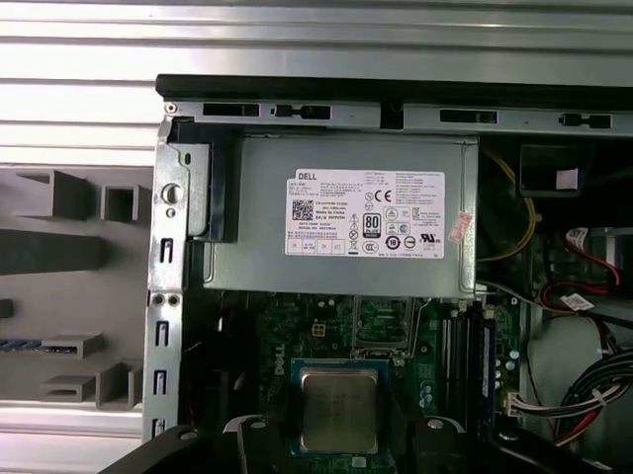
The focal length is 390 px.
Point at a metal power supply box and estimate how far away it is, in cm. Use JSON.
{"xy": [348, 212], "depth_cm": 19.2}
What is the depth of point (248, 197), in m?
0.193
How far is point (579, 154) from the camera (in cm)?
19.2
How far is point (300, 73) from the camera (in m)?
0.356
